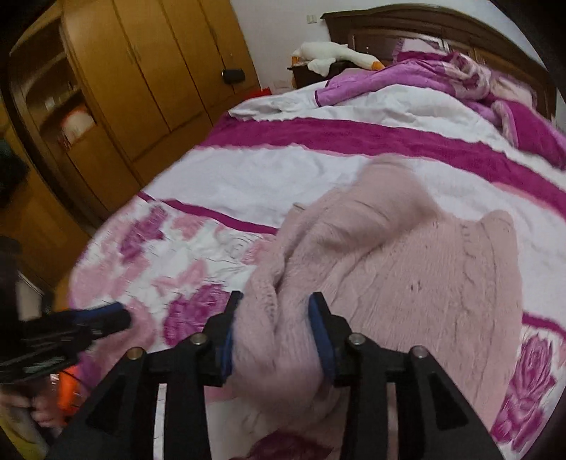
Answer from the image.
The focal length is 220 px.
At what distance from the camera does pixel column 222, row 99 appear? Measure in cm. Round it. ~165 cm
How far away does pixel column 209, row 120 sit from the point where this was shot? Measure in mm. ~1647 mm
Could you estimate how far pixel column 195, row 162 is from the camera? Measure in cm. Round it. ~46 cm
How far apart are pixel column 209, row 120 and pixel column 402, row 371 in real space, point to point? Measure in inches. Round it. ~80 in
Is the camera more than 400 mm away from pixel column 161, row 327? Nope
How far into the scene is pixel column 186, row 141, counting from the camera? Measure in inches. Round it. ~61 in
